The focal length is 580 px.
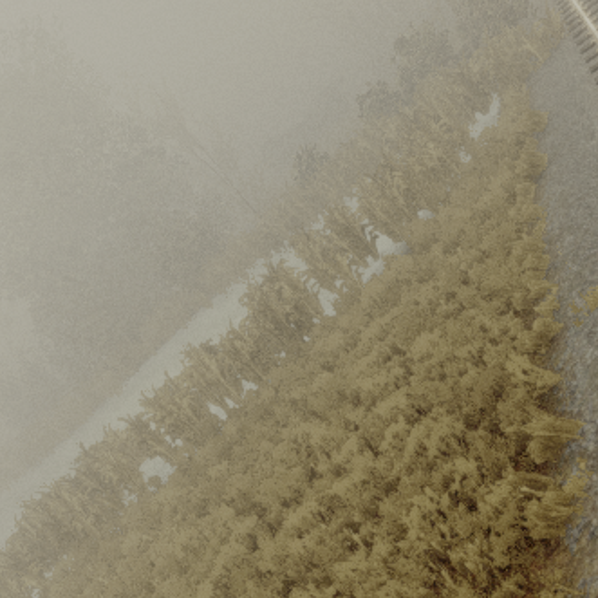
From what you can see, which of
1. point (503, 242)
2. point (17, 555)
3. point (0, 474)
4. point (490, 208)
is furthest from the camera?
point (0, 474)

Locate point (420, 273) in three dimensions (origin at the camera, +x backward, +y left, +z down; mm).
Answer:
(-12755, -2625, -483)

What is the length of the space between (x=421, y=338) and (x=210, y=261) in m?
23.4

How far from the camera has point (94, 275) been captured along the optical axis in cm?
3475

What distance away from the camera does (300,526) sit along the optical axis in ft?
27.0

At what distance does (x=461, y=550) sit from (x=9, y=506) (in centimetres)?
3109

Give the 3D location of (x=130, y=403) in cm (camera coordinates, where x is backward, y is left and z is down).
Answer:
(-2813, 834, 529)

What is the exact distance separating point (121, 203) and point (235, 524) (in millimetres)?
28756

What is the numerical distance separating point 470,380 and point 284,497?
380 cm

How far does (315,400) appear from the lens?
11316mm

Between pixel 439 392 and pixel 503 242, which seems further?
pixel 503 242

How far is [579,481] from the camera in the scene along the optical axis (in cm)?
543

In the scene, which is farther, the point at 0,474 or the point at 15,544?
the point at 0,474

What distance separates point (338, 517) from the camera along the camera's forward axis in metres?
8.10

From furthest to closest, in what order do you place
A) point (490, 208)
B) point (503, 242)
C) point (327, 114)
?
1. point (327, 114)
2. point (490, 208)
3. point (503, 242)

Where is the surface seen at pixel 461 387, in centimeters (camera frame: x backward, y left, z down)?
(-823, -233, 131)

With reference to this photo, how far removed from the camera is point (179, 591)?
9.60 metres

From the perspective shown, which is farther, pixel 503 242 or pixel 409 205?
pixel 409 205

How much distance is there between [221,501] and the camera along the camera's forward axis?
1152 centimetres

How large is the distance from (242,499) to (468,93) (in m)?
16.0

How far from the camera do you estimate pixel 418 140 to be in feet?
60.6
